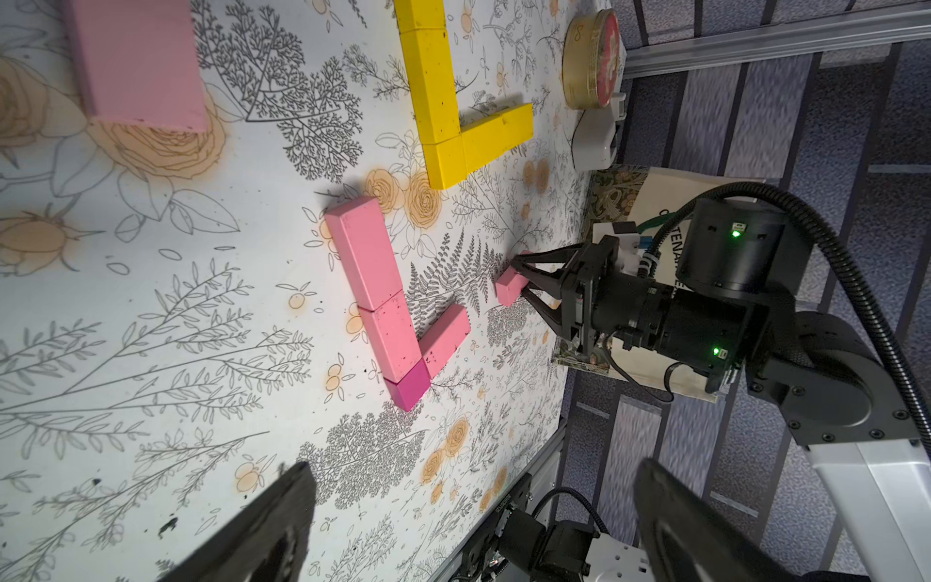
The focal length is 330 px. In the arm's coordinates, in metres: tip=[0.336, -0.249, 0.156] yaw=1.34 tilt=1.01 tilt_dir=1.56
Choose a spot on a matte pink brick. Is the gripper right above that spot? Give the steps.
Matte pink brick: at (405, 391)
Where the gripper would land: (248, 355)
Offset right in the image ≈ 0.090 m
Offset up in the image ≈ -0.062 m
Image right, in the arm's axes = (cos(yaw), sin(yaw)) = (cos(1.34), sin(1.34)) = (0.229, 0.973)
Image up, in the arm's axes = (-sin(yaw), cos(yaw)) = (-0.973, 0.229)
Move = offset right × image right + offset up × image up = 0.090 × (0.229, 0.973) + (-0.062) × (-0.973, 0.229) = (0.081, 0.073) m
Goal = tip + move = (0.336, -0.249) + (0.081, 0.073) = (0.417, -0.176) m
Distance to move = √(0.081² + 0.073²) = 0.109 m
Lined up (within 0.02 m)? 0.109 ≥ 0.02, so no
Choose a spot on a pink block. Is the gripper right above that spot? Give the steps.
Pink block: at (134, 49)
Where the gripper would land: (248, 355)
Offset right in the image ≈ -0.021 m
Offset up in the image ≈ 0.115 m
Image right, in the arm's axes = (cos(yaw), sin(yaw)) = (cos(1.34), sin(1.34)) = (0.229, 0.973)
Image up, in the arm's axes = (-sin(yaw), cos(yaw)) = (-0.973, 0.229)
Move = offset right × image right + offset up × image up = -0.021 × (0.229, 0.973) + 0.115 × (-0.973, 0.229) = (-0.117, 0.006) m
Goal = tip + move = (0.336, -0.249) + (-0.117, 0.006) = (0.219, -0.243) m
Distance to move = √((-0.117)² + 0.006²) = 0.117 m
Lined up (within 0.02 m)? 0.117 ≥ 0.02, so no
